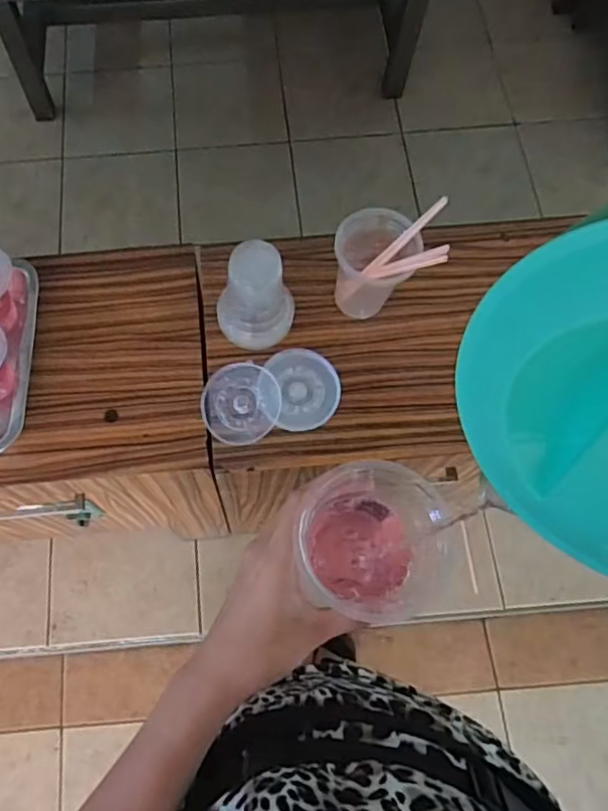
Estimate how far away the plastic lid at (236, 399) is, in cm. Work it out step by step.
Endpoints: (240, 362), (240, 446)
True size ≈ 9.5 cm
Size in pixels = 446 - 362 = 84 px
Focal length ≈ 590 px
Distance from the camera = focal length · true size / size in pixels = 590 · 9.5 / 84 = 66.7 cm
